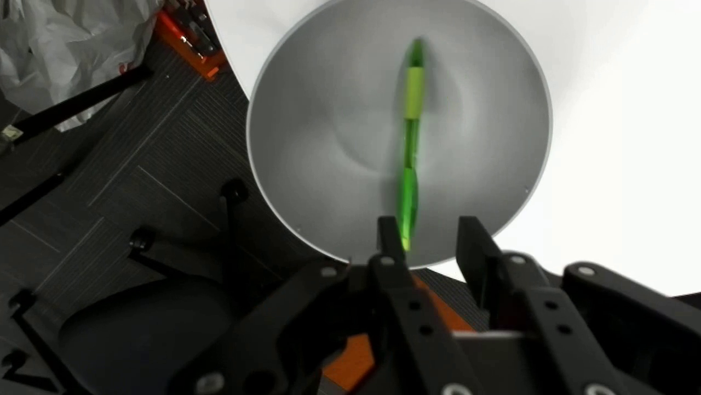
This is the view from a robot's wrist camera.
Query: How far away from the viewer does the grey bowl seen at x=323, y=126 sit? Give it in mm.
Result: ~282 mm
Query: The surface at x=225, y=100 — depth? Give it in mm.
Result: ~1096 mm
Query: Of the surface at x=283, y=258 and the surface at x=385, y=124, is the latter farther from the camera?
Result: No
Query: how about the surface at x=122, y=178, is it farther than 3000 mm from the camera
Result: No
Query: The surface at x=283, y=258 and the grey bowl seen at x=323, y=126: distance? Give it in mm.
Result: ~1132 mm
